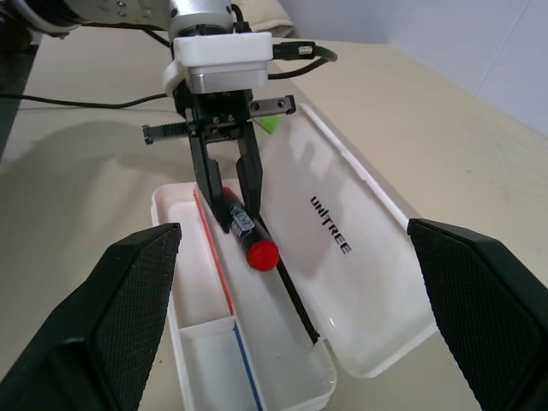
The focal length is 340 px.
In this image, is the marker at (261,253) narrower than 2 inches? Return a boolean.
Answer:
true
